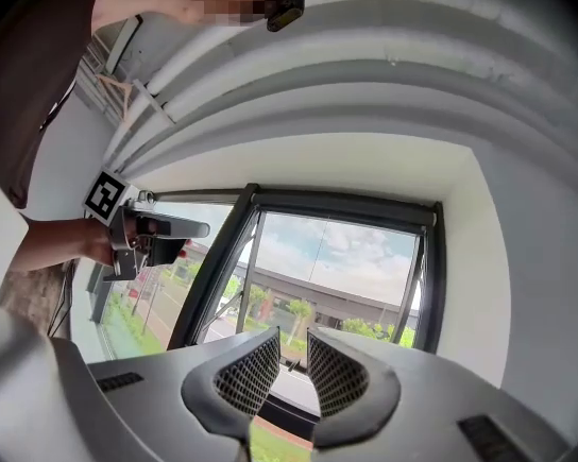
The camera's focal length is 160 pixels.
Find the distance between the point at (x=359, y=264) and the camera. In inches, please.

The point at (x=359, y=264) sits about 24.7 in away.

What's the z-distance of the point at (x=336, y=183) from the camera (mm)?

Depth: 688 mm.

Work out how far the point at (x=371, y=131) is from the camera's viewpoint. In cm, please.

42.2 cm, roughly.

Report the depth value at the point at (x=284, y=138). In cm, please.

Approximately 57.2 cm.

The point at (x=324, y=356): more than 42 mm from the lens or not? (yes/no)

yes

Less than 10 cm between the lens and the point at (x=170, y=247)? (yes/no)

no

